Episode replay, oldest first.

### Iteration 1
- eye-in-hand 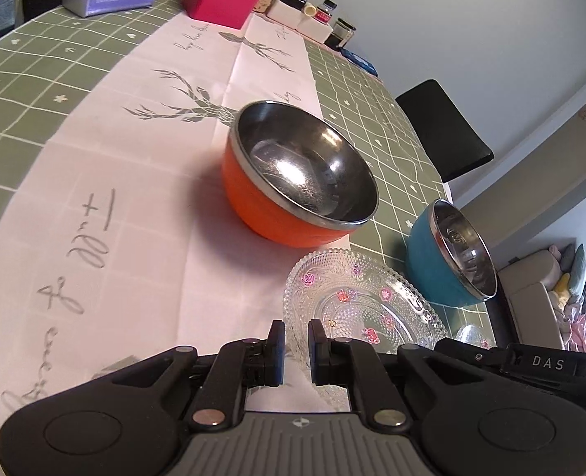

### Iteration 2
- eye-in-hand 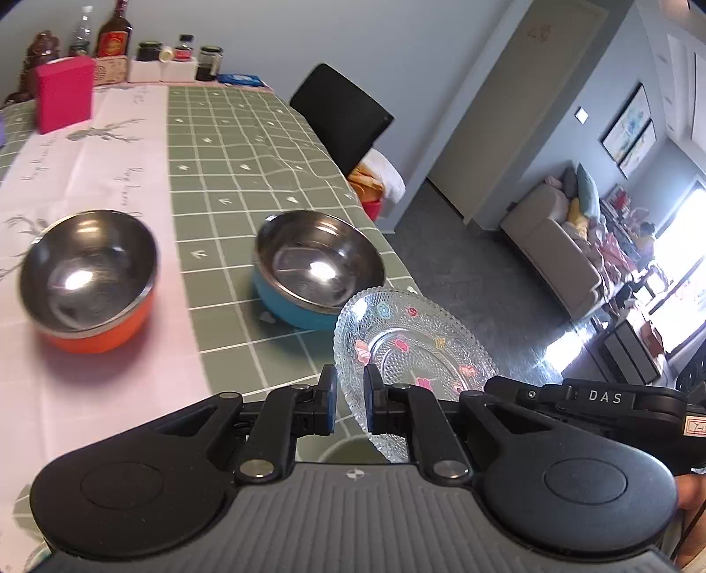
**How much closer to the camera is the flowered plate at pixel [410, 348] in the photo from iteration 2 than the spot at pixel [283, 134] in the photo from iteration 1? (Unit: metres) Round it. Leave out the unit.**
0.05

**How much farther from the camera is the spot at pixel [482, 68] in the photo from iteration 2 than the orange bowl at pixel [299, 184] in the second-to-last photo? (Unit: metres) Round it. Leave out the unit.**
0.82

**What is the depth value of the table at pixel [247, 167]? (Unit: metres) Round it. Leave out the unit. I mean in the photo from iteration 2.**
0.47

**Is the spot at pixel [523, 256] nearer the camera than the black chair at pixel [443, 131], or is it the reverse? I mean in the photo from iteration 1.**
black chair at pixel [443, 131]

